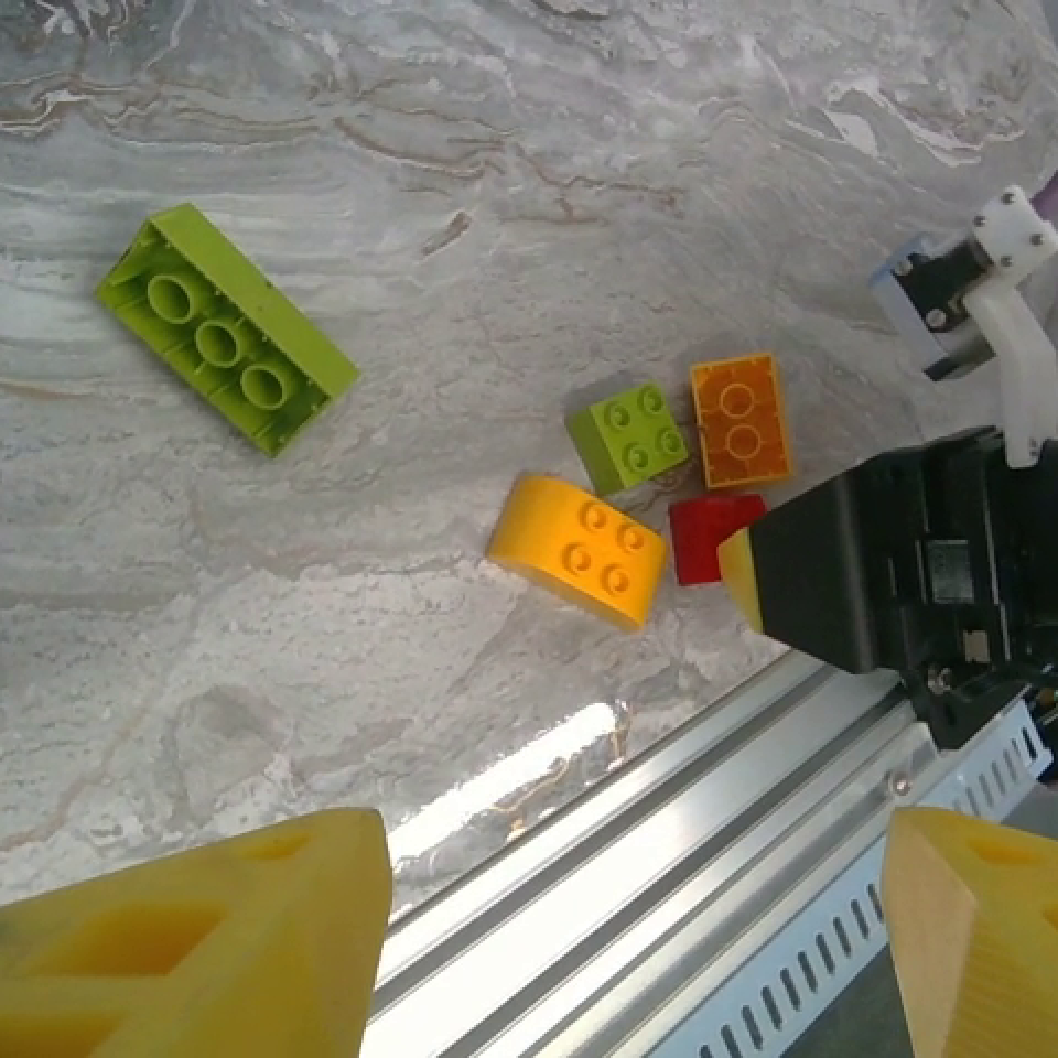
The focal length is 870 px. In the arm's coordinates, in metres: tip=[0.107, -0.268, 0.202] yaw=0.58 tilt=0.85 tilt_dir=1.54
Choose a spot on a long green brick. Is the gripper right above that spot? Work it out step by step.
Long green brick: pixel (225, 329)
Spot straight below the gripper: (277, 768)
Gap right in the picture ~ -0.029 m
Gap up in the picture ~ 0.116 m
Picture right, in the arm's axes = (cos(yaw), sin(yaw)) = (cos(0.58), sin(0.58)) = (0.836, 0.548)
Picture up, in the arm's axes = (-sin(yaw), cos(yaw)) = (-0.548, 0.836)
Move = gap right * picture right + gap up * picture up = -0.029 * (0.836, 0.548) + 0.116 * (-0.548, 0.836) = (-0.088, 0.081) m
New position = tip + move = (0.107, -0.268) + (-0.088, 0.081) = (0.019, -0.187) m
Length of the move = sqrt((-0.088)**2 + 0.081**2) = 0.120 m
Lined up (within 0.02 m)? 0.120 >= 0.02, so no
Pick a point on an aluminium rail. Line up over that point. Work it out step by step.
Aluminium rail: pixel (635, 860)
Spot straight below the gripper: (277, 768)
Gap right in the picture ~ 0.124 m
Gap up in the picture ~ -0.035 m
Picture right, in the arm's axes = (cos(yaw), sin(yaw)) = (cos(0.58), sin(0.58)) = (0.836, 0.548)
Picture up, in the arm's axes = (-sin(yaw), cos(yaw)) = (-0.548, 0.836)
Move = gap right * picture right + gap up * picture up = 0.124 * (0.836, 0.548) + (-0.035) * (-0.548, 0.836) = (0.123, 0.039) m
New position = tip + move = (0.107, -0.268) + (0.123, 0.039) = (0.230, -0.229) m
Length of the move = sqrt(0.123**2 + 0.039**2) = 0.129 m
Lined up to begin with (within 0.02 m)? 0.129 >= 0.02, so no
